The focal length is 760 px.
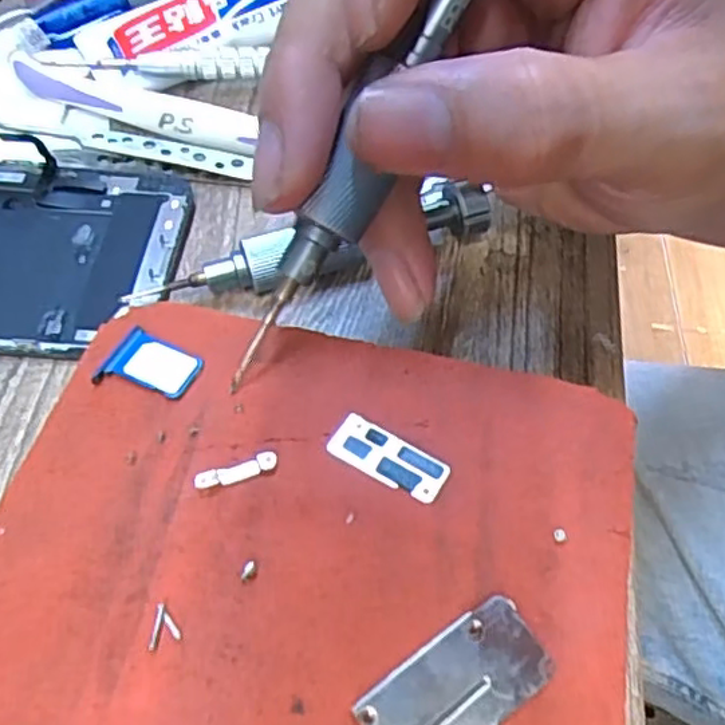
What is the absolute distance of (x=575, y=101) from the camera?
0.425ft

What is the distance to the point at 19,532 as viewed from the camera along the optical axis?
14.2 cm

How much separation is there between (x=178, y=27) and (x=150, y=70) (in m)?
0.023

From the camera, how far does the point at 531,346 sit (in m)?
0.212

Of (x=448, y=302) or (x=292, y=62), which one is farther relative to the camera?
(x=448, y=302)

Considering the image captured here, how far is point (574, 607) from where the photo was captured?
0.133m

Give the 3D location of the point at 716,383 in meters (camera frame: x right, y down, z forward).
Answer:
(0.187, 0.011, 0.398)

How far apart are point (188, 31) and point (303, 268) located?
6.52 inches

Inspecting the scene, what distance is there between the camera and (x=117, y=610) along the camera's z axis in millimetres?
134

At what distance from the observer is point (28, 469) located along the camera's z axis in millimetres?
149

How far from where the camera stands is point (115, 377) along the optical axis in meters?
0.159

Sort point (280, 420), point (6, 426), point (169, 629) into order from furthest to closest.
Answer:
point (6, 426)
point (280, 420)
point (169, 629)

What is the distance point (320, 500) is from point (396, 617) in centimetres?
2.5

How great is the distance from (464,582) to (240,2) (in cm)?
22.7

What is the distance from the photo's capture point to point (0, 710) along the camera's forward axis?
12.5 centimetres

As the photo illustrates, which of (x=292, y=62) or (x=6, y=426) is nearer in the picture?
(x=292, y=62)

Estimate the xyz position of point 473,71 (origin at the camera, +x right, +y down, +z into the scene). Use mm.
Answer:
(20, -52, 133)

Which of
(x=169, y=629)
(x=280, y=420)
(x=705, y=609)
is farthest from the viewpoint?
(x=705, y=609)

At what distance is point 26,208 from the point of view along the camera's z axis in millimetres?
236

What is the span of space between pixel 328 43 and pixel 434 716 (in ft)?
0.380

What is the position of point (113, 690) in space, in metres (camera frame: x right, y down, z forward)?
(-0.039, 0.052, 0.127)

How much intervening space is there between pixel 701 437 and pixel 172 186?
276 millimetres

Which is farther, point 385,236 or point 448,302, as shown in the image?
point 448,302
